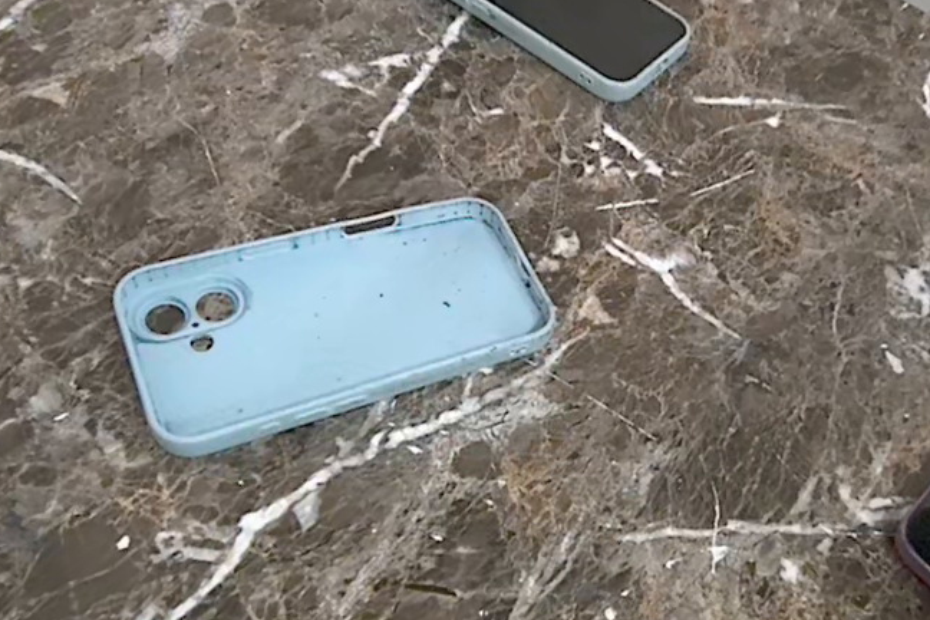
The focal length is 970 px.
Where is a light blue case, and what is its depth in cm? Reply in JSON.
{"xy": [339, 320], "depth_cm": 36.2}
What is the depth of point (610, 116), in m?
0.466
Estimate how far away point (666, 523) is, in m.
0.343
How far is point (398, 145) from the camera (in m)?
0.426
